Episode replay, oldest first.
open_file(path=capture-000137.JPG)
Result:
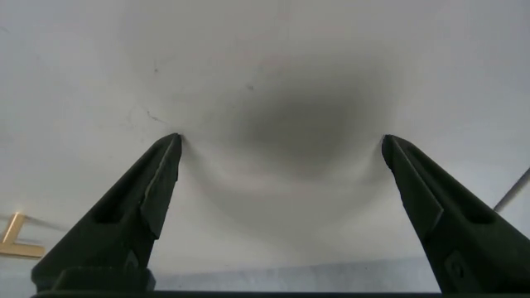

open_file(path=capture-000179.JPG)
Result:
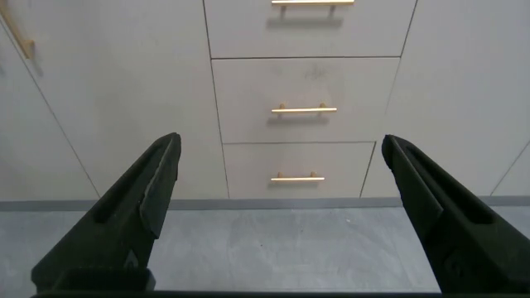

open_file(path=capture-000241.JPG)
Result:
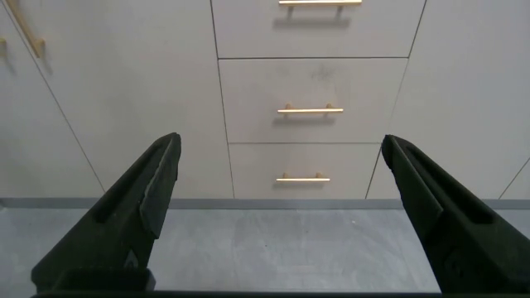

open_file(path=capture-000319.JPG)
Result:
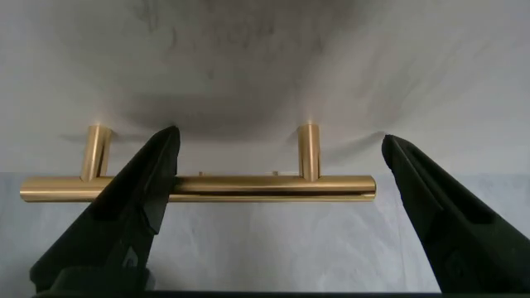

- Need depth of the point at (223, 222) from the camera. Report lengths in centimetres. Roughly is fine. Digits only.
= 48
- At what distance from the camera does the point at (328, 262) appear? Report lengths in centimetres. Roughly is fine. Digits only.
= 47
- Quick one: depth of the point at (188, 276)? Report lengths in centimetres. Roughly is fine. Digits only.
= 47
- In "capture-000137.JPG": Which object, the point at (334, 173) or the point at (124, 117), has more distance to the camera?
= point at (334, 173)
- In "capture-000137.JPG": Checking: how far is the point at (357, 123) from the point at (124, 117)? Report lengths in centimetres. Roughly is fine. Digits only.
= 11
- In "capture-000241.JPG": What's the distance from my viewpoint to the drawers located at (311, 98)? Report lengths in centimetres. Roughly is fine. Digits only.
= 63
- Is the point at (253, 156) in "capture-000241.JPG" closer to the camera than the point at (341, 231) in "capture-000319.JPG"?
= no
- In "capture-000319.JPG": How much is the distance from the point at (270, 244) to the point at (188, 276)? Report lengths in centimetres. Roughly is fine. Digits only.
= 15
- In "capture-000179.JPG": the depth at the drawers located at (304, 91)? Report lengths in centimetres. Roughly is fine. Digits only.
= 62
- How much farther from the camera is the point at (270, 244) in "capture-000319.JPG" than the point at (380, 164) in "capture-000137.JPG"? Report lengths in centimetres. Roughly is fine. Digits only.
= 32
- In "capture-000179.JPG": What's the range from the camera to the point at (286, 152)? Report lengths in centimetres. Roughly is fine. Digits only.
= 74
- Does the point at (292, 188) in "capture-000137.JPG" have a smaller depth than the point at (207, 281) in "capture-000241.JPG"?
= yes
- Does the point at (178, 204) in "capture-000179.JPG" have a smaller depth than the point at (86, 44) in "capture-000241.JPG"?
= no
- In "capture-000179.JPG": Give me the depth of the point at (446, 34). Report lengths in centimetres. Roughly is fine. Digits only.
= 53
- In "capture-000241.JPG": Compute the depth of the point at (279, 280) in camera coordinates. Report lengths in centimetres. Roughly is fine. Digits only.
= 69
